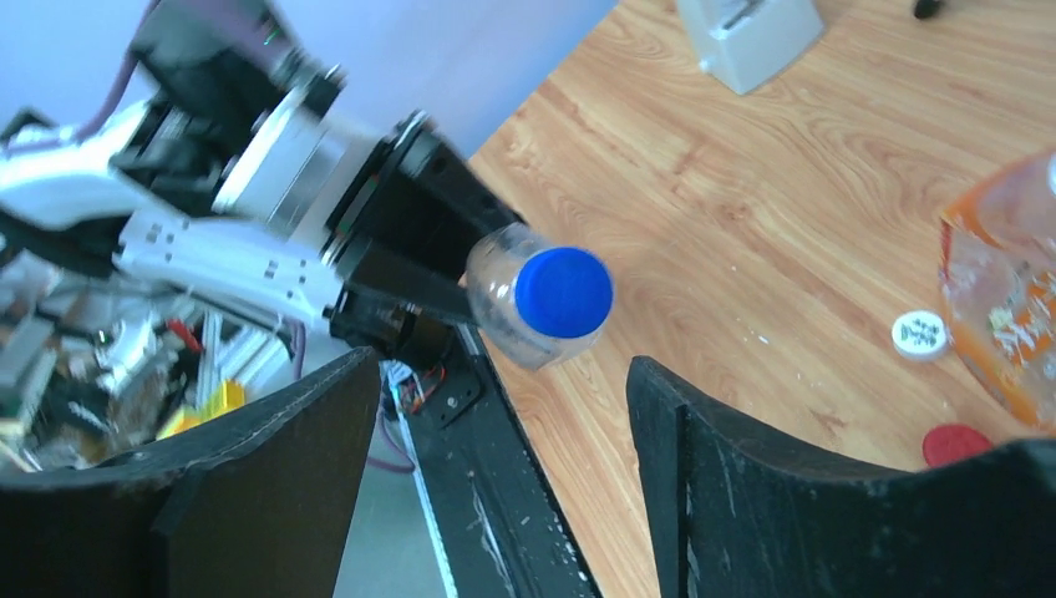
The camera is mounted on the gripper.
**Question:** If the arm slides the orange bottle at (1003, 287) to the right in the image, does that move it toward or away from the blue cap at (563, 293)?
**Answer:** away from

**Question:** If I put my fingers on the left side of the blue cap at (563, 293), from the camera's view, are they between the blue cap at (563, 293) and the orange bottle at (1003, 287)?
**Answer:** no

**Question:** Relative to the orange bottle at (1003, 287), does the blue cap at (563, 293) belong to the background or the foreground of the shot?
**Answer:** the foreground

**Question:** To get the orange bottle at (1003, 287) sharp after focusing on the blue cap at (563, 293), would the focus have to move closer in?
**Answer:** no

